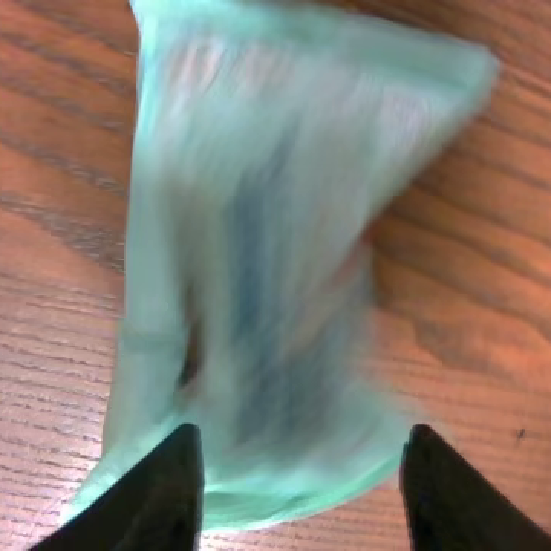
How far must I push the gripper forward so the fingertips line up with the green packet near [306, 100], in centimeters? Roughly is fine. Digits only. 7
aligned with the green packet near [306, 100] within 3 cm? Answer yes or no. no
